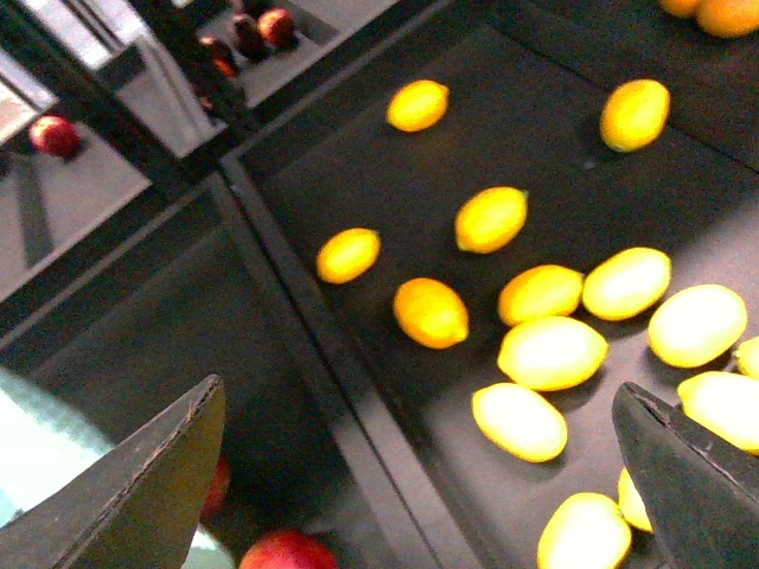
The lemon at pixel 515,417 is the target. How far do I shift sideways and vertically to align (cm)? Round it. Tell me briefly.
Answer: 11cm to the right and 22cm down, roughly.
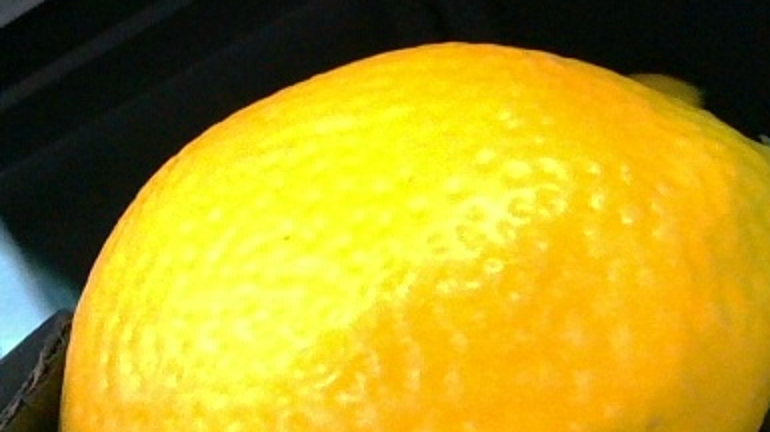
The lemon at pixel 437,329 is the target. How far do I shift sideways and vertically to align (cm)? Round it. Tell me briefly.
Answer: 0cm to the right and 3cm up, roughly.
